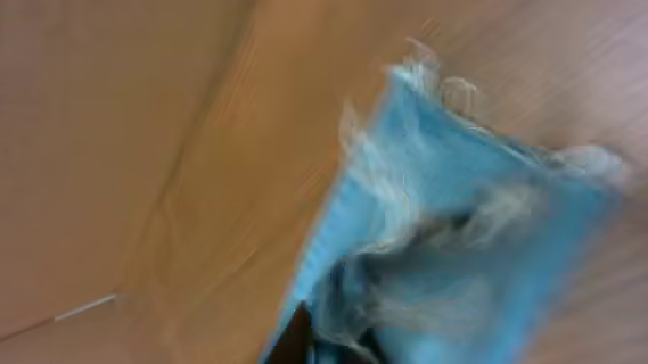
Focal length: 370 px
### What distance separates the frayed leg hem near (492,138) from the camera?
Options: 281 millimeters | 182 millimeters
182 millimeters

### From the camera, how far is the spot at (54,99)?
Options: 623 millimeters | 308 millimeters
308 millimeters

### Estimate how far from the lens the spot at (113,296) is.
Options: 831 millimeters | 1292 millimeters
831 millimeters

